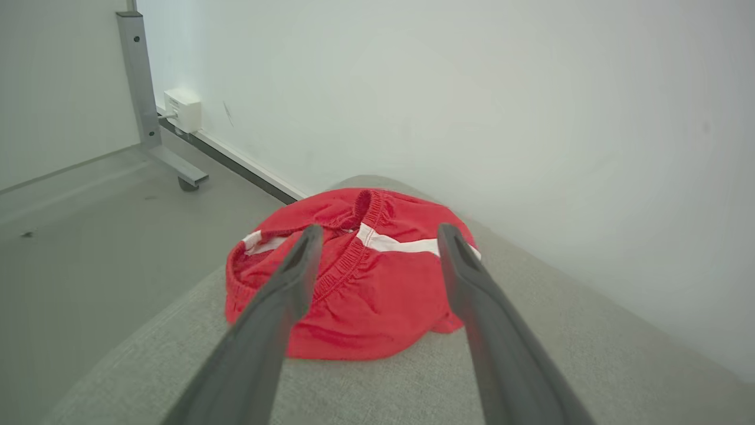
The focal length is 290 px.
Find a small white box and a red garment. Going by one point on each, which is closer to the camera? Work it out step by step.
Small white box: at (181, 101), depth ≈ 72.8 cm
Red garment: at (381, 301), depth ≈ 25.1 cm
Depths: 25.1 < 72.8
Closer: red garment
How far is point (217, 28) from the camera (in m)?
0.628
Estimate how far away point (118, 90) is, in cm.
60.1
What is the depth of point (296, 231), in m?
0.290
